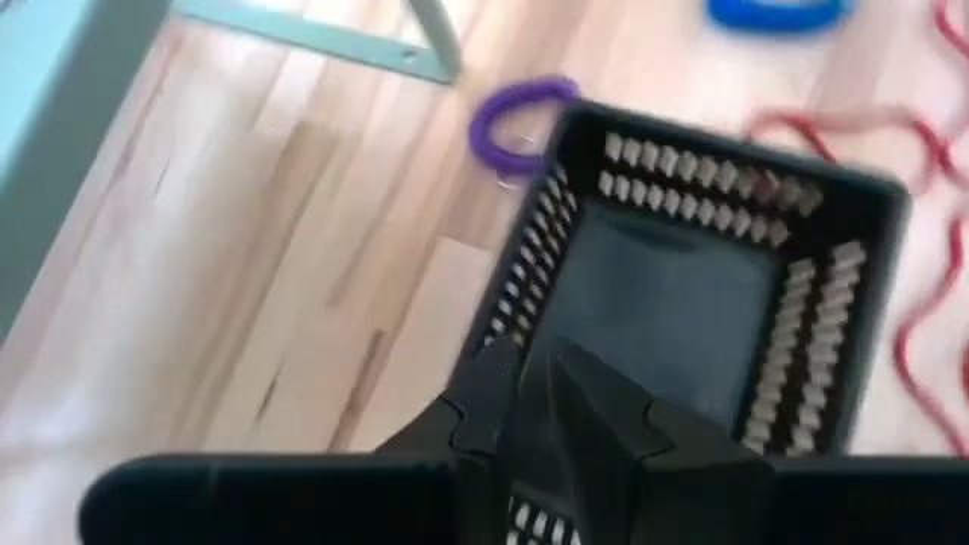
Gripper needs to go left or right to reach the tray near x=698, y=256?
right
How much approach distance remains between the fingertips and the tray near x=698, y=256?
10.2 cm
